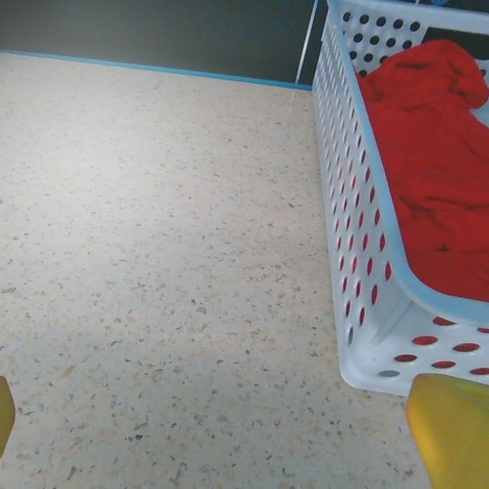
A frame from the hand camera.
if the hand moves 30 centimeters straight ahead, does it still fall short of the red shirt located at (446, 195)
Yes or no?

no

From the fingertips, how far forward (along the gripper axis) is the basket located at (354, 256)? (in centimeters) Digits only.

9.5

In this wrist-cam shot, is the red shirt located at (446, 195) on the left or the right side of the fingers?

right

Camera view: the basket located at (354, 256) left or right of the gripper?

right

